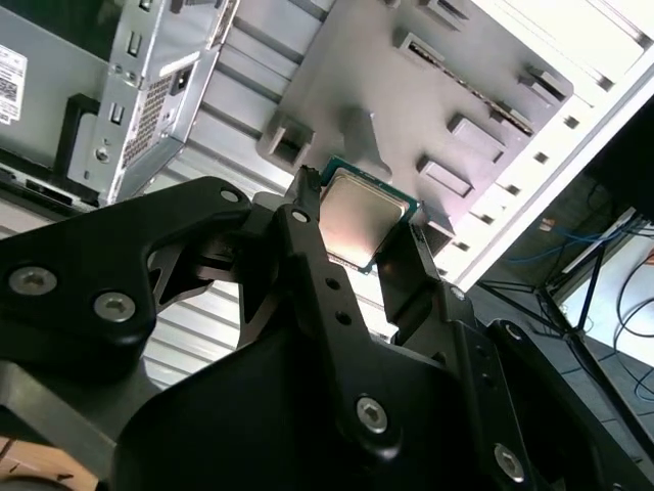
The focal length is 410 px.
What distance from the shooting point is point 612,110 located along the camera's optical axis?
371 mm

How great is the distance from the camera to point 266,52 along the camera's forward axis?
35.0 cm

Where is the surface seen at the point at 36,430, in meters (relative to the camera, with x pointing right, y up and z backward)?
(-0.045, -0.029, -0.062)

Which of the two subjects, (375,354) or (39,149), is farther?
(39,149)

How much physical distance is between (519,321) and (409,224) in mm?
1669

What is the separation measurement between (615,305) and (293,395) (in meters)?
1.69

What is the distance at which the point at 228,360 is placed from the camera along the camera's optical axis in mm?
68

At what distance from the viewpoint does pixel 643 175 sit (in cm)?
115.8

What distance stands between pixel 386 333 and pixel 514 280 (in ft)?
3.86

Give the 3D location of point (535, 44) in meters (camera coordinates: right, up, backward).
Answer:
(0.178, 0.168, -0.339)

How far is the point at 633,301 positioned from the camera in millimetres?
1393

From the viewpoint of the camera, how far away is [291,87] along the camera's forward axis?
35.9 cm

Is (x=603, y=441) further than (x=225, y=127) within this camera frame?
No

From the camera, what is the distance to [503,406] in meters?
0.08

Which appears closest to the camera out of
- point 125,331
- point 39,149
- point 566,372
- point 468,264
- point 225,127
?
point 125,331

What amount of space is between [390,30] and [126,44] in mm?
221

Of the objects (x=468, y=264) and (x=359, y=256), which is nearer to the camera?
(x=359, y=256)

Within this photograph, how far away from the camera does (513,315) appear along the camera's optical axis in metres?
1.59

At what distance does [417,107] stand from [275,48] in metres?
0.14

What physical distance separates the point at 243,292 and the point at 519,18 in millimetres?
347

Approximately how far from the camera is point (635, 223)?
1.12 m

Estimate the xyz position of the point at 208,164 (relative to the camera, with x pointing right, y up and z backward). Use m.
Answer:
(-0.118, 0.079, -0.405)

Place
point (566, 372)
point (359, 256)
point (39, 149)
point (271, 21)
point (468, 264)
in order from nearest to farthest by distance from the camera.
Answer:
1. point (359, 256)
2. point (39, 149)
3. point (271, 21)
4. point (468, 264)
5. point (566, 372)
